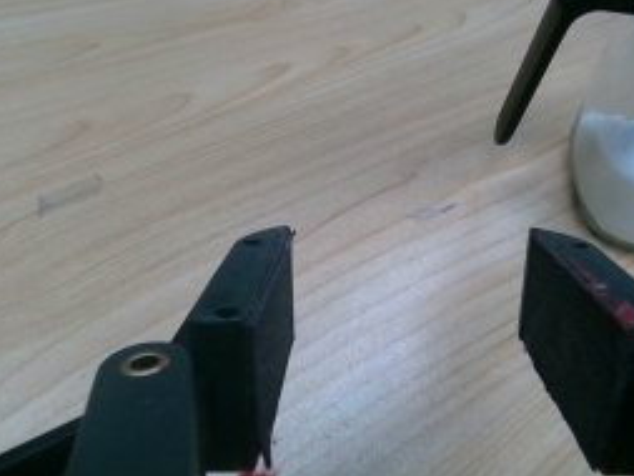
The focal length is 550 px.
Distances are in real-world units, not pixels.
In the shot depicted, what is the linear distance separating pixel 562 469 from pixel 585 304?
71 mm

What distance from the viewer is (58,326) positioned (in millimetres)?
155

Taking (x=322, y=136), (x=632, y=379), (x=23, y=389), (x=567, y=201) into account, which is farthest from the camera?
(x=322, y=136)

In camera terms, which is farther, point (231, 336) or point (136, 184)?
point (136, 184)

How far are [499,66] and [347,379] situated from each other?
190mm

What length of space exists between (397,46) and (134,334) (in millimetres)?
197

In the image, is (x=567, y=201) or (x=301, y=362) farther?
(x=567, y=201)

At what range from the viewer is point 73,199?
0.192 m

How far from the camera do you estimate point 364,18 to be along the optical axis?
0.970 feet

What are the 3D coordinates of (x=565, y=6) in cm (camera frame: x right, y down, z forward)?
(7.1, -6.6, 15.0)

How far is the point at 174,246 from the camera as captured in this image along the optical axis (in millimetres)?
177

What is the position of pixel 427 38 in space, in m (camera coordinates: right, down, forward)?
(0.058, -0.105, 0.283)

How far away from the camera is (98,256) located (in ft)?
0.569

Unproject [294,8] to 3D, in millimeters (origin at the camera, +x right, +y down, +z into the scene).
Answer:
(-12, -127, 302)

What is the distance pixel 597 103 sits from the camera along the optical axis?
7.18 inches

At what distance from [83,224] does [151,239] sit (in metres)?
0.024

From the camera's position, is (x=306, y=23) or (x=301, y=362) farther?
(x=306, y=23)

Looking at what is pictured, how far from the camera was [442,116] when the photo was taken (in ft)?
0.762

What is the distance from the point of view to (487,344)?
0.498 feet

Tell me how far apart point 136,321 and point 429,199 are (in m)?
0.106

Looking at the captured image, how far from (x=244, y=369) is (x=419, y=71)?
0.718 feet

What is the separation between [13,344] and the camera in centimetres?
15.1

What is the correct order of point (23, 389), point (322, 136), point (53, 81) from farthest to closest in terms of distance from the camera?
point (53, 81) > point (322, 136) > point (23, 389)
